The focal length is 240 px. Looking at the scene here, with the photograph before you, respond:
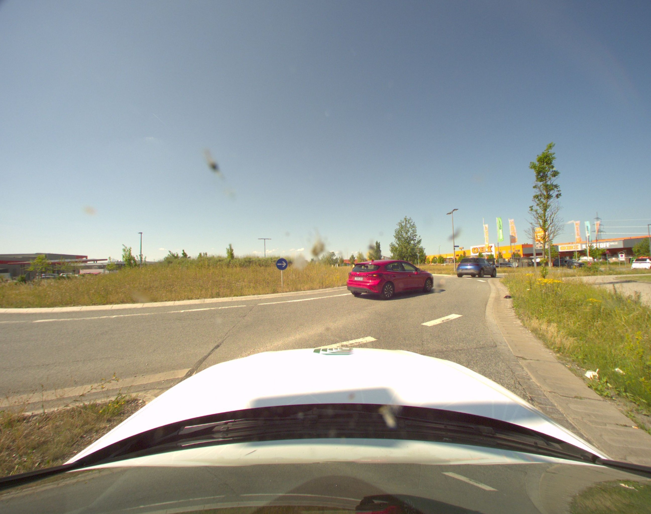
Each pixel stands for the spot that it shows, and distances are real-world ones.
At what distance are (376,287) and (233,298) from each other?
5.57m

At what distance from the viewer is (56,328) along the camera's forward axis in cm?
594

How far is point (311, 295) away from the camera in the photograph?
10.1 meters

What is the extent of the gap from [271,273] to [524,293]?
38.4ft

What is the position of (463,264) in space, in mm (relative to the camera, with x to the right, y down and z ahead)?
(10556, 738, 19250)

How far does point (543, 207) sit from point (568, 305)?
6.69 metres

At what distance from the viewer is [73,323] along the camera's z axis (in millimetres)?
6504

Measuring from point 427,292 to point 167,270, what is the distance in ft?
46.8

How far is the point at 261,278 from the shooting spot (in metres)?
13.6

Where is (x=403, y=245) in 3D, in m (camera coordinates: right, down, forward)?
(14.77, -1.96, 49.06)

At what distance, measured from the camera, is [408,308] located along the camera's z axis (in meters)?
7.07

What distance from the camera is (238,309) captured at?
777 centimetres

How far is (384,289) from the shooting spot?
876 cm

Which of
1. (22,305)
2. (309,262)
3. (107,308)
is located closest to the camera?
(107,308)

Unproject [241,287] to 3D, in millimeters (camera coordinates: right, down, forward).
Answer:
(-4289, 1523, 11866)

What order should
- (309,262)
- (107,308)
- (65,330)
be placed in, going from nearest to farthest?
1. (65,330)
2. (107,308)
3. (309,262)

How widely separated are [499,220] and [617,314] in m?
47.8

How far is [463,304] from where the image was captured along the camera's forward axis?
7.37 meters

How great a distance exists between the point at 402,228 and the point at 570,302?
4574cm

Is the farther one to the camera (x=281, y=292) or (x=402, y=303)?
(x=281, y=292)

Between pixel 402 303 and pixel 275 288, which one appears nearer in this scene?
pixel 402 303

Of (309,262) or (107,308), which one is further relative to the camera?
(309,262)

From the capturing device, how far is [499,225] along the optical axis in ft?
147
